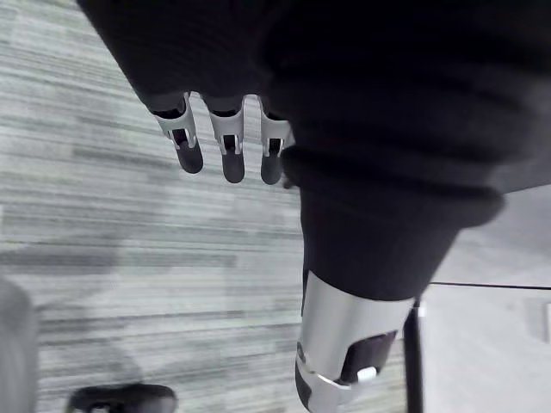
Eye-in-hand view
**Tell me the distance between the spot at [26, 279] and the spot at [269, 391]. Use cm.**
52.0

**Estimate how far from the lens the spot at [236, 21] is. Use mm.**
54

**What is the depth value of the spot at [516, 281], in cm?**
58.9

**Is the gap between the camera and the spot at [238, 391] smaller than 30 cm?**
Nope.

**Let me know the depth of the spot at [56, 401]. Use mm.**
436

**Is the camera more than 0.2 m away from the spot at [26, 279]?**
Yep.

